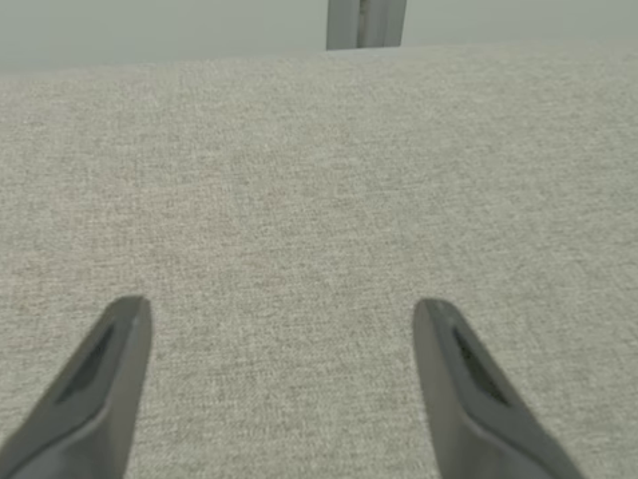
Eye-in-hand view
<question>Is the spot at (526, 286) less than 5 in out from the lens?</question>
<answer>No.</answer>
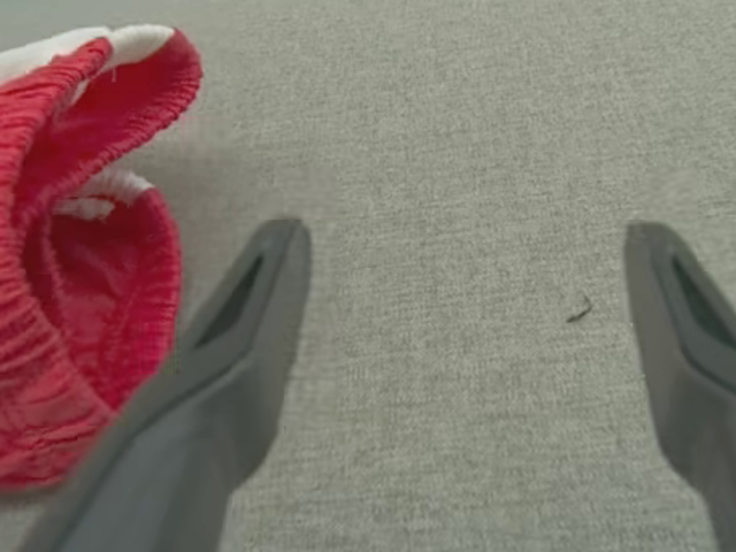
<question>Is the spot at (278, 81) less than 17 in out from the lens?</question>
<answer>Yes.</answer>
